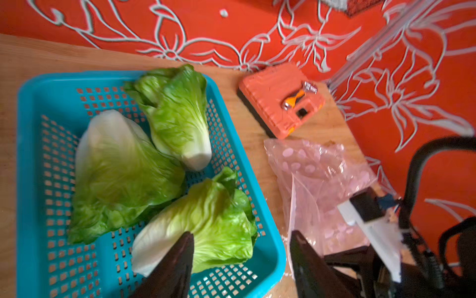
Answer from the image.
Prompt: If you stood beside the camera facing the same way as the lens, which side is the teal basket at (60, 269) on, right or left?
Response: left

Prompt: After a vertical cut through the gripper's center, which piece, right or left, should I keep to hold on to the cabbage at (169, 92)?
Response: left

